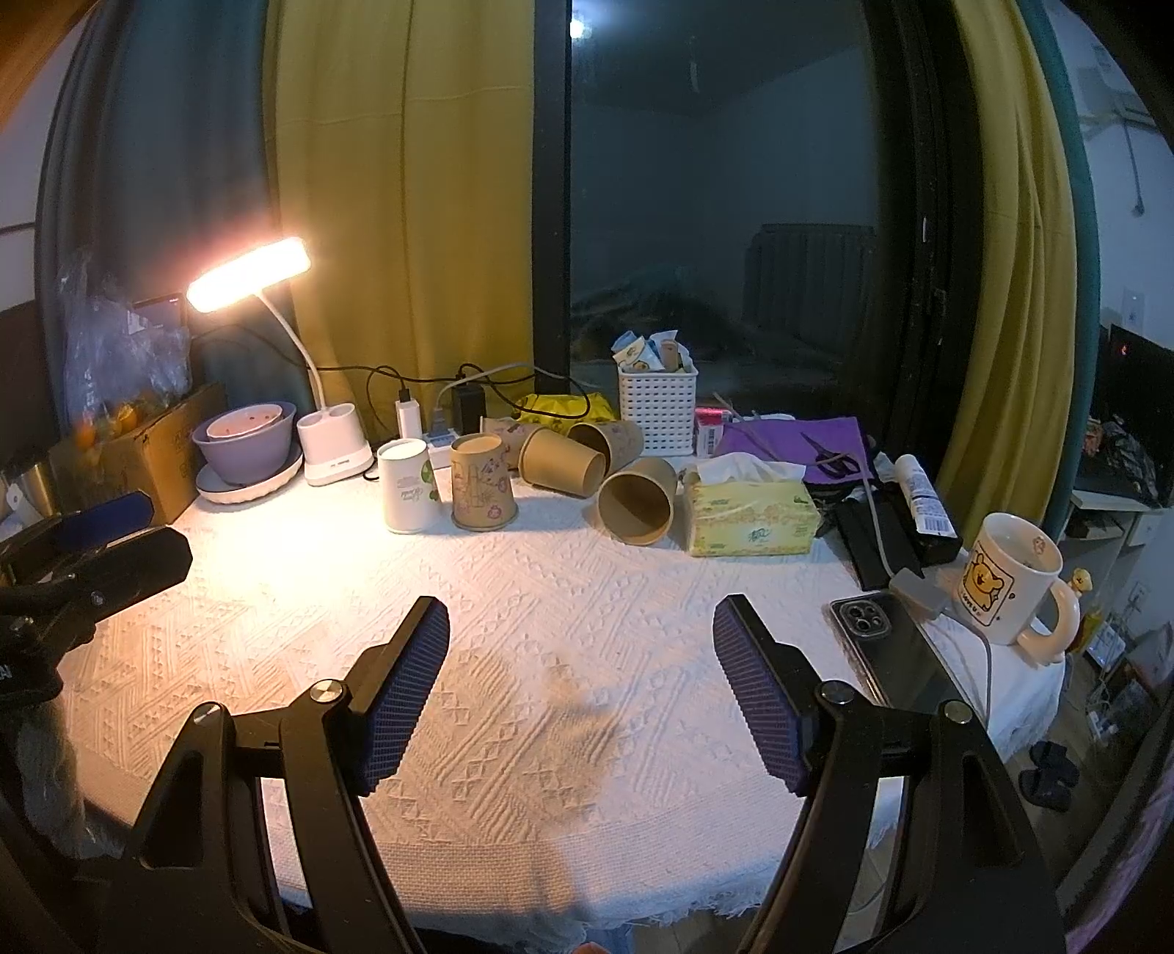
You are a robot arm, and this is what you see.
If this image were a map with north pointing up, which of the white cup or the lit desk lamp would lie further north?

The lit desk lamp

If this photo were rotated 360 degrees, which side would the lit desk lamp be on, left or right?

Left

